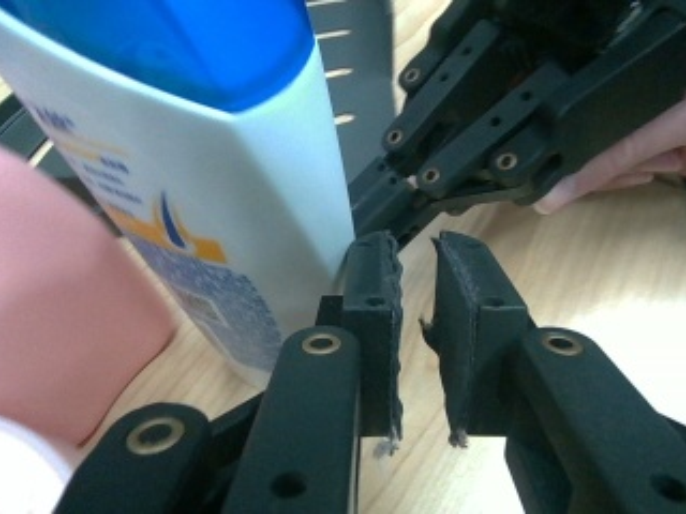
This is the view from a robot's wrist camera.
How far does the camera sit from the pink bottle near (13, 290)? 0.125 m, roughly.
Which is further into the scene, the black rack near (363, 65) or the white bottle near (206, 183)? The black rack is further.
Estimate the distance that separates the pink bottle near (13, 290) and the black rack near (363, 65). Straight line: 0.217 m.
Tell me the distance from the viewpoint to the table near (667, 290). 0.182 m, roughly.
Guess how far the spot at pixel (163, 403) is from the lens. The camera is 0.063 m from the spot at pixel (163, 403).
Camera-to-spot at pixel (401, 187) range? Maybe 0.142 m.
